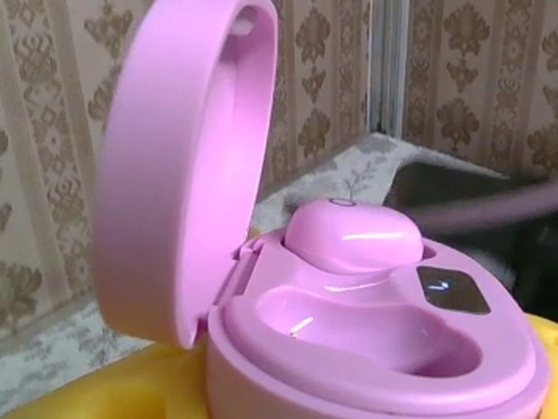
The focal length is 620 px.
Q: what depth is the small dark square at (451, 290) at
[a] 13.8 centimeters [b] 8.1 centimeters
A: b
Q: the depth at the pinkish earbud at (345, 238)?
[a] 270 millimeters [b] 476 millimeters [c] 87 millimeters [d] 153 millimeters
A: c
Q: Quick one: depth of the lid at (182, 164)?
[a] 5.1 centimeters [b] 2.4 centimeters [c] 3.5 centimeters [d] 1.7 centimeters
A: a
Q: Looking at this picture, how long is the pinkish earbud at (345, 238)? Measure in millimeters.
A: 20 millimeters
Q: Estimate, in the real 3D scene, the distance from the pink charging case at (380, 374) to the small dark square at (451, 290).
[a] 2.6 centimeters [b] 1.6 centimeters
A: a
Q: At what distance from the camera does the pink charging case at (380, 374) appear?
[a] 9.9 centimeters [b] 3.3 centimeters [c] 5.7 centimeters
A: c
